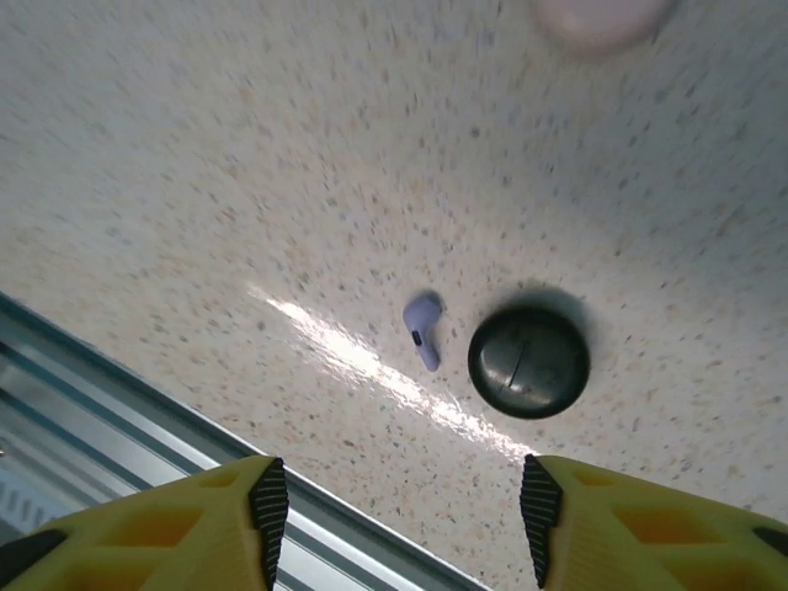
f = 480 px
### is the round glossy black case near (528, 361) sitting to the right of the fingers? Yes or no?
Yes.

### Would a 18 centimeters advance along the gripper axis leave the fingertips short of the level of the round glossy black case near (528, 361)? Yes or no?
No.

### Is the tiny lilac stemmed plastic earbud in line with the gripper's direction of pointing to within 5 centimeters? Yes or no?
Yes.

### Can you tell me whether moving the gripper 5.5 centimeters forward would bring its fingertips beyond the tiny lilac stemmed plastic earbud? Yes or no?
No.

